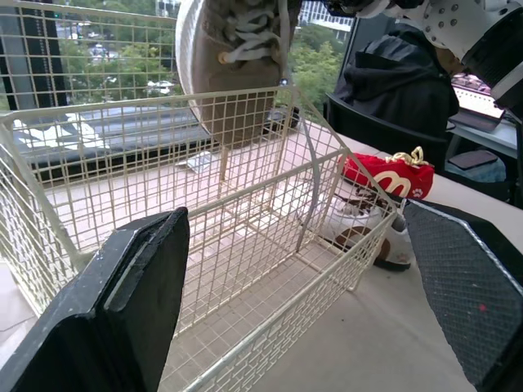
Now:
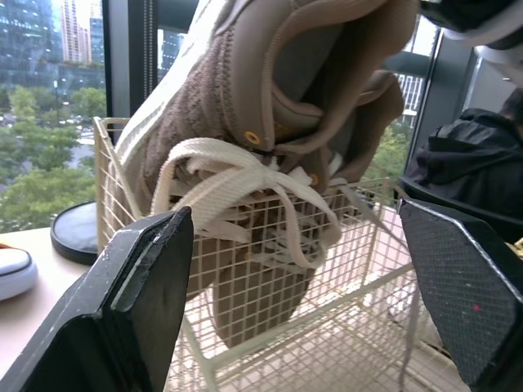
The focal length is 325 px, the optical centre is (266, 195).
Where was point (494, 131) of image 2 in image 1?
[415, 48]
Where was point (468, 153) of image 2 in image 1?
[389, 70]
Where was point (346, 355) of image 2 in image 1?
[254, 251]
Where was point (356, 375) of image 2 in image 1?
[259, 266]
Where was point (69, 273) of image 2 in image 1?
out of view
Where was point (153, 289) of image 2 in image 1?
on the gripper
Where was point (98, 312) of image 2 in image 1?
on the gripper
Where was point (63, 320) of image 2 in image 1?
on the gripper
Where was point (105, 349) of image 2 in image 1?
on the gripper
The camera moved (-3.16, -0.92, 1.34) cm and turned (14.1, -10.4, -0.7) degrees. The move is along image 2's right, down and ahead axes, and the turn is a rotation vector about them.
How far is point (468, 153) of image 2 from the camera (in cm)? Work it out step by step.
Match in image 1: (389, 70)
Lens distortion: small
With the camera's turn undone = (389, 70) rotated by (-14.1, 10.4, 0.7) degrees = (453, 151)
Parallax in x = 453 - 468 = -15 px
Pixels from centre = 453 - 266 = 187 px
Depth = (focal length * move right - pixels from centre * move ahead) / parallax = (325 * (-3.16) - 187 * 1.34) / (-15) = (-1027 - 250.58) / (-15) = -1277.58 / (-15) = 85.2 cm
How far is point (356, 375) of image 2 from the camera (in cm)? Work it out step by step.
Match in image 1: (259, 266)
Lens distortion: small
With the camera's turn undone = (259, 266) rotated by (-14.1, 10.4, 0.7) degrees = (319, 359)
Parallax in x = 319 - 356 = -37 px
Pixels from centre = 319 - 266 = 53 px
Depth = (focal length * move right - pixels from centre * move ahead) / parallax = (325 * (-3.16) - 53 * 1.34) / (-37) = (-1027 - 71.02) / (-37) = -1098.02 / (-37) = 29.7 cm
